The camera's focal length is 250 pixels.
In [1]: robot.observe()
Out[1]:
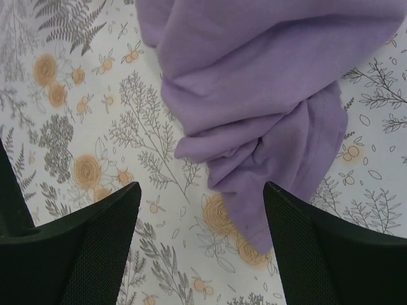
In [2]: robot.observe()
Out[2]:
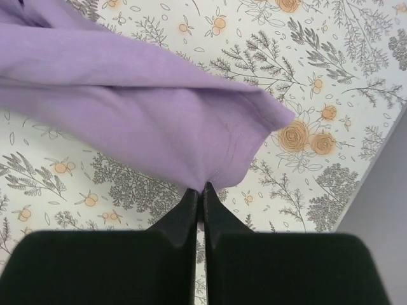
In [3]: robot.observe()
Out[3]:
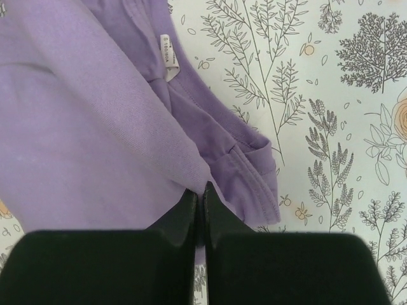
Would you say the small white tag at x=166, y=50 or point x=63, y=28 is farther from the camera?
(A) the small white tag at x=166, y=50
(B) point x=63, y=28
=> A
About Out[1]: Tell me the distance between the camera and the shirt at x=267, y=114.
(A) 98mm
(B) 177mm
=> B
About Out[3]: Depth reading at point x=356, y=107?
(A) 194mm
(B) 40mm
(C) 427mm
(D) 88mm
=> A
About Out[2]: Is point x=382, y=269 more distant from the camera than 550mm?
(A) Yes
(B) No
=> B
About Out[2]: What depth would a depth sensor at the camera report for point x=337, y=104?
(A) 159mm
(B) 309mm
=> B
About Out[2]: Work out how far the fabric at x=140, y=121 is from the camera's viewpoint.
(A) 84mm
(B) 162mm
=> B
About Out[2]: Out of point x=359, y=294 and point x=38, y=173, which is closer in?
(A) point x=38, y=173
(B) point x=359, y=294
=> B
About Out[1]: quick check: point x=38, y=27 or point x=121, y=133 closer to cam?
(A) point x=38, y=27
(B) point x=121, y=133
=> B
